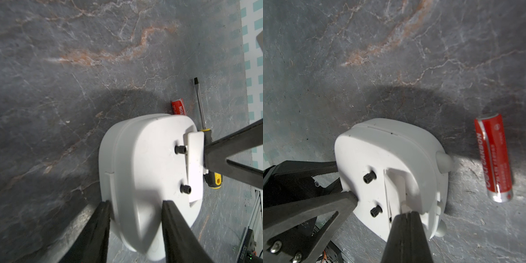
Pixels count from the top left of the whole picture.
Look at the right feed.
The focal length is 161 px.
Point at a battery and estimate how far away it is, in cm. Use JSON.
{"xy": [493, 158], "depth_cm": 8.7}
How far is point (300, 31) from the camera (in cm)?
17.3
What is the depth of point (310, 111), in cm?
22.2
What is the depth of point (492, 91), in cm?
8.8
